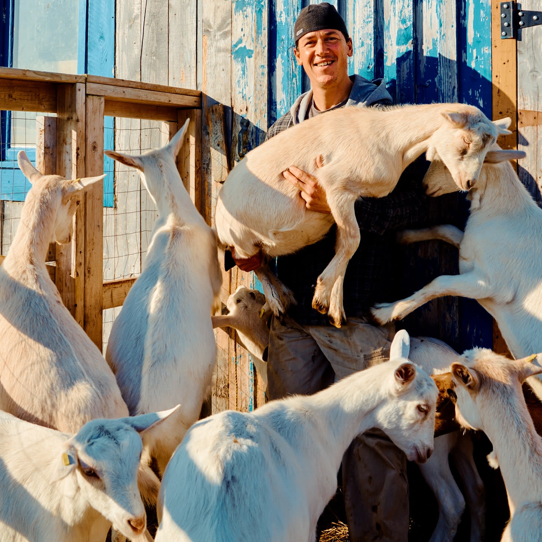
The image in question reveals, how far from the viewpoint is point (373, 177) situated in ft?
11.2

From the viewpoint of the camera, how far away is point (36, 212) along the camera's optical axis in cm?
363

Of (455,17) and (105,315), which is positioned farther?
(105,315)

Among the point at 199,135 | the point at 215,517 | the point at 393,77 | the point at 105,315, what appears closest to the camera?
the point at 215,517

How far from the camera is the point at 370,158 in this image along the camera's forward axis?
341cm

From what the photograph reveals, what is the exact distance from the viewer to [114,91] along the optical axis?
4185 mm

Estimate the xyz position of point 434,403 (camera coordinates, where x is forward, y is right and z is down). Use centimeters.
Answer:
(295, 76, 61)

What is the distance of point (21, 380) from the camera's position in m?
3.21

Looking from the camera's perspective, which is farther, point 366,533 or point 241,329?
point 241,329

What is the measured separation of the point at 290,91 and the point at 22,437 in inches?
112

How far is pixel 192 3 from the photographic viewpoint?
194 inches

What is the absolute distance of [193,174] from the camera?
4.83 m

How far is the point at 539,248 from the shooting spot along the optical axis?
337cm

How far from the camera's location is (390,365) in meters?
3.00

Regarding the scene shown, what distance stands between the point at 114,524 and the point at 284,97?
3072 mm

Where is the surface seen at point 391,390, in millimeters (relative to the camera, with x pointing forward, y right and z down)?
(2922, 551, 548)

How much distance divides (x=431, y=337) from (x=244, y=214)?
54.0 inches

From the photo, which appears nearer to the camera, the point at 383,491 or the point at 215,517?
the point at 215,517

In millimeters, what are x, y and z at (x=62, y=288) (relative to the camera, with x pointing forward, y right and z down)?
(4114, -1347, 115)

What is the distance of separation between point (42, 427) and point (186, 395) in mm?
791

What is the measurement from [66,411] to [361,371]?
149 centimetres

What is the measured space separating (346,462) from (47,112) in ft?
9.21

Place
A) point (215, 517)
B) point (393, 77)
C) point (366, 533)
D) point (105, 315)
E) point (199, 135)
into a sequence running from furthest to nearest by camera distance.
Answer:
point (105, 315) > point (199, 135) > point (393, 77) > point (366, 533) > point (215, 517)
